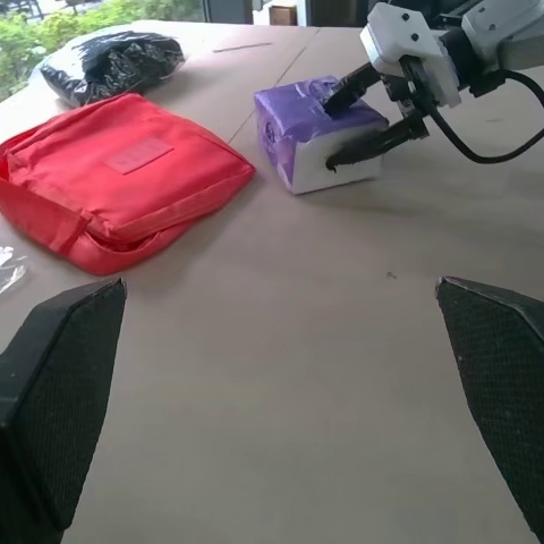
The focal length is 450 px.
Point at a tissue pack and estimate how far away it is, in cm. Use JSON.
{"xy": [321, 132], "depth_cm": 37.8}
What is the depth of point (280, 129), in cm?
39.3
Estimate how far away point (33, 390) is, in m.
0.06
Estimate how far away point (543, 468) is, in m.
0.07
